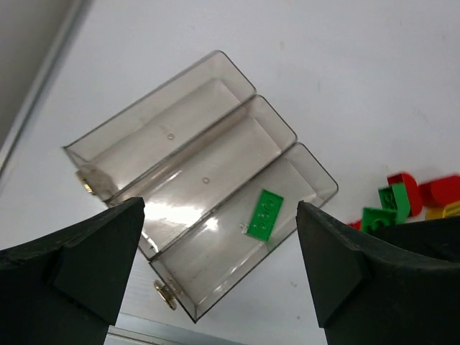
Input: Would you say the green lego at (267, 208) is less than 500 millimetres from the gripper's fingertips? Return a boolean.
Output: True
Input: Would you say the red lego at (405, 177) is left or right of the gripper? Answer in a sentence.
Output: To grasp the red lego at (405, 177), the jaws have to slide right.
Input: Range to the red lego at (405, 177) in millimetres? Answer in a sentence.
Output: The distance between the lens and the red lego at (405, 177) is 385 millimetres.
